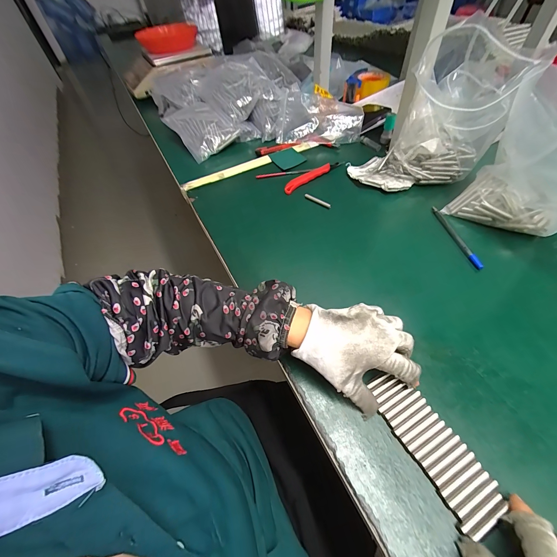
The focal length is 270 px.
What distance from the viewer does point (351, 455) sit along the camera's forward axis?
263mm

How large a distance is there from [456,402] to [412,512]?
4.47 inches

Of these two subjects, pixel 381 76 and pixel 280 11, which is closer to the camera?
pixel 381 76

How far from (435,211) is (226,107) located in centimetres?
56.0

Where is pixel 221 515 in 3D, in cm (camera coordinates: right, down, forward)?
(-5.2, 21.7, 24.7)

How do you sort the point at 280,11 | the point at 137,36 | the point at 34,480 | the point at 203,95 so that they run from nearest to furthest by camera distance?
the point at 34,480 → the point at 203,95 → the point at 137,36 → the point at 280,11

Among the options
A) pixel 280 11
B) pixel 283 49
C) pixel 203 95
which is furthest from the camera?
pixel 280 11

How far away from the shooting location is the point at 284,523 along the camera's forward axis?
0.333 meters

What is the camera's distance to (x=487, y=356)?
0.316m

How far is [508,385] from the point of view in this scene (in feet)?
0.962

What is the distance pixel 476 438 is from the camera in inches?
10.39

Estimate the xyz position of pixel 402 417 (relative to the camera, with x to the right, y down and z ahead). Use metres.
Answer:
(0.127, 0.143, 0.277)

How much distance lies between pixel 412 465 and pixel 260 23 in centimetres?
213.4

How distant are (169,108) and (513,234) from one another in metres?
0.911

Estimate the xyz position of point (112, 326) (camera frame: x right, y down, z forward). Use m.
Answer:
(-0.151, 0.043, 0.246)

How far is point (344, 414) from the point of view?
28.7 centimetres

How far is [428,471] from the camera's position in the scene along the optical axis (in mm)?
247

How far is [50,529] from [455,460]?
0.305m

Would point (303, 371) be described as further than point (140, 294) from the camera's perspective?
Yes

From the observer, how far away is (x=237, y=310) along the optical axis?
0.289m

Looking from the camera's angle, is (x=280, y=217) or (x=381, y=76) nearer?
(x=280, y=217)

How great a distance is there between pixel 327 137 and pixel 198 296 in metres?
0.533

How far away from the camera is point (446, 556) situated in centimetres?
21.7
